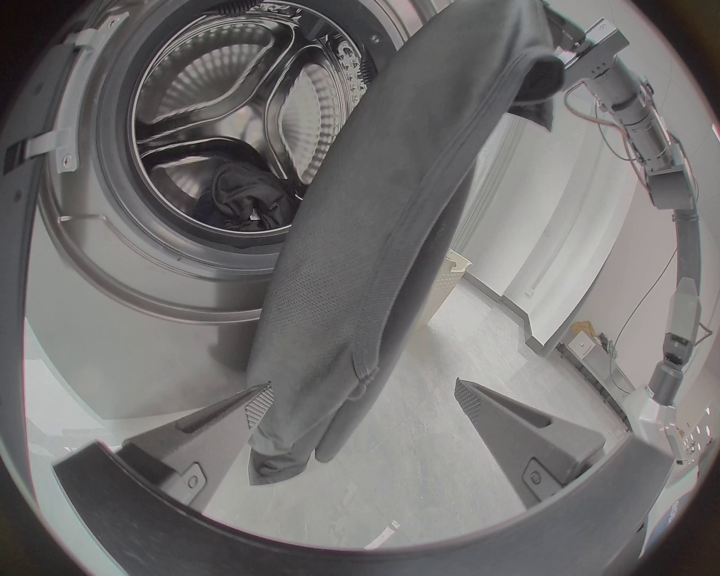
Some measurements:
Which of pixel <507, 315> and pixel <481, 223> is at the front, depth-wise?
1) pixel <481, 223>
2) pixel <507, 315>
-> 2) pixel <507, 315>
Which of pixel <374, 461> and pixel <426, 392> is at the front, depth-wise?
1) pixel <426, 392>
2) pixel <374, 461>
-> 2) pixel <374, 461>
Which of pixel <523, 217> and pixel <424, 382> is at the front, depth-wise?
1) pixel <424, 382>
2) pixel <523, 217>
-> 1) pixel <424, 382>
I need to know if pixel <492, 311> is closer than 2.3 feet to the camera.
1) Yes
2) No
-> 2) No
Distance, pixel <481, 223> to pixel <523, 217>?
1) 2.6 feet
2) 1.7 feet
-> 2) 1.7 feet
